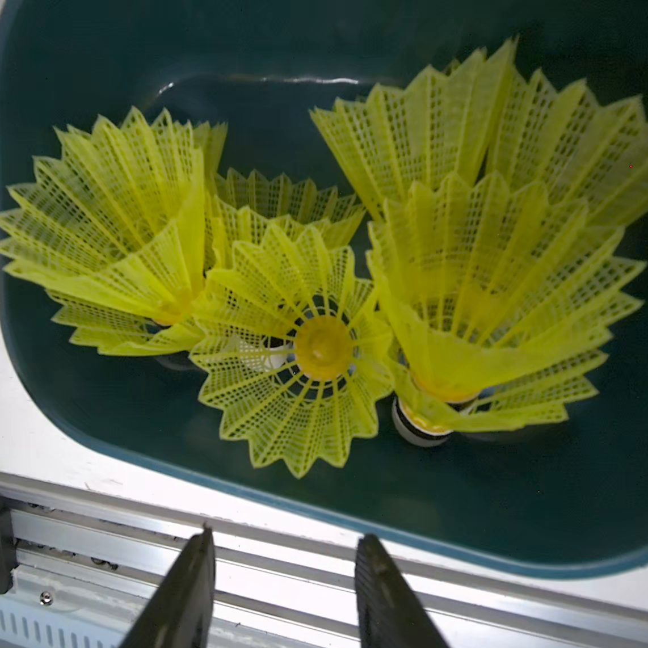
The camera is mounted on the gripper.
> Describe the move, relative to the hand, that would put the fingertips at the shuttlecock at x=293, y=348. Answer in cm. Answer in a sentence.
Expressed in the hand's own frame, the displacement to the shuttlecock at x=293, y=348 is 0.6 cm to the right, 2.2 cm up and 6.2 cm forward.
